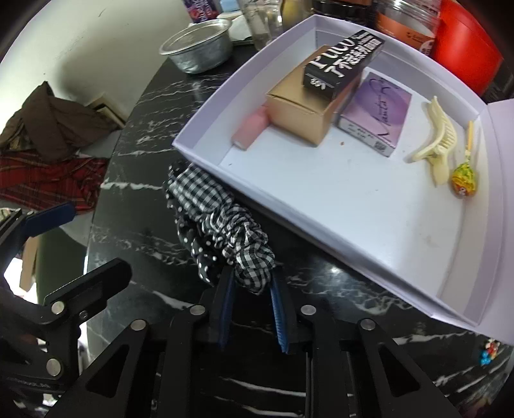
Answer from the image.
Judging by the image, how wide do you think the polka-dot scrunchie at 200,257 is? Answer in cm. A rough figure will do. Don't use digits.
five centimetres
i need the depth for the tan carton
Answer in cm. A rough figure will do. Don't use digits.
eleven centimetres
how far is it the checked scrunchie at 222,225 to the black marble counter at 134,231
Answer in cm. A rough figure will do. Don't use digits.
eleven centimetres
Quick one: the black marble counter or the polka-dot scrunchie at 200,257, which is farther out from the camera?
the black marble counter
